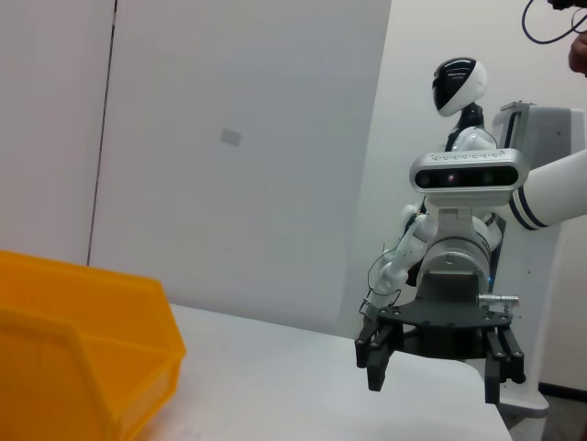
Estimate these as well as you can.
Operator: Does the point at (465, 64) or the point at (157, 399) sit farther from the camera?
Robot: The point at (465, 64).
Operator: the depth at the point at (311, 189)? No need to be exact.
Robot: ~816 mm.
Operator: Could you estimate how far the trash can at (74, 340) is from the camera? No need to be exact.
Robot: ~364 mm.
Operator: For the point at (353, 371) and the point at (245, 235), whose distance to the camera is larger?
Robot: The point at (245, 235).
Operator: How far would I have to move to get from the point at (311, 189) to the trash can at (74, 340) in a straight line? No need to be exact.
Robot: ~500 mm.
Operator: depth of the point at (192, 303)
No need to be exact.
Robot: ~851 mm.
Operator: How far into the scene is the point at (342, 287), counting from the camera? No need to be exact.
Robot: ~833 mm.
